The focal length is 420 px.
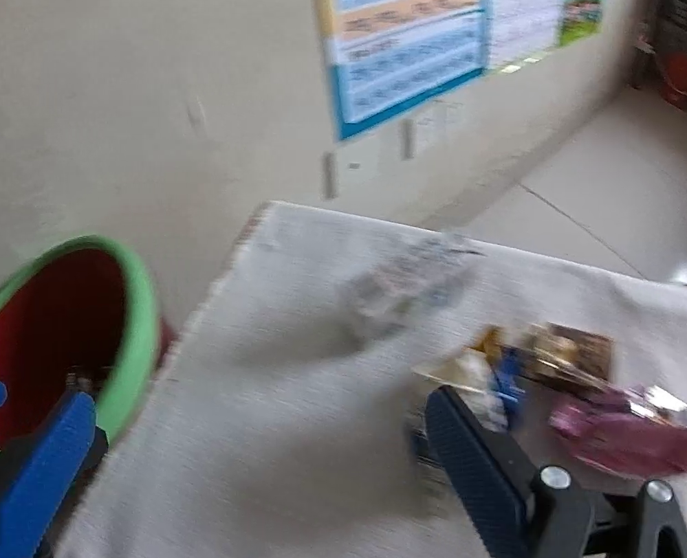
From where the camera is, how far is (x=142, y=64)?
0.351 meters

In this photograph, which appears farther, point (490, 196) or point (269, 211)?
point (490, 196)

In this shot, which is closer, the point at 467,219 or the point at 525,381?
the point at 525,381

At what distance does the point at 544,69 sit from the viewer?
0.917m

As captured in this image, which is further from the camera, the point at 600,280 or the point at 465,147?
the point at 465,147

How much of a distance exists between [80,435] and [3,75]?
0.366 m

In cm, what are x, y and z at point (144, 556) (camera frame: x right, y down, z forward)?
(-12.7, 19.7, 22.4)

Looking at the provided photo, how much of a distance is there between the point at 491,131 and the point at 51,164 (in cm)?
87.5

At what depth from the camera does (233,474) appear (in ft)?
0.884

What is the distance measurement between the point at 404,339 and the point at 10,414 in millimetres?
416

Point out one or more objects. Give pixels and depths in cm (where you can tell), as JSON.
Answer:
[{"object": "crinkly pink wrapper", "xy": [628, 440]}, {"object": "small white box", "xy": [395, 288], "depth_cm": 30.3}]

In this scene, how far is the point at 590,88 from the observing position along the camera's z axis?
1.233 metres

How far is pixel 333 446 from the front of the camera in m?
0.284

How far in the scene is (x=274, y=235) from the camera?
411 millimetres

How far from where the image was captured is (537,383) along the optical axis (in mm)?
305

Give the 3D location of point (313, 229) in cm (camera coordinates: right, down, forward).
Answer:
(-2.9, -4.9, 41.6)

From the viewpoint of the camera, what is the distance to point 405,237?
404mm

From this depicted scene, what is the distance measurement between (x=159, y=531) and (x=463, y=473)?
0.248 meters
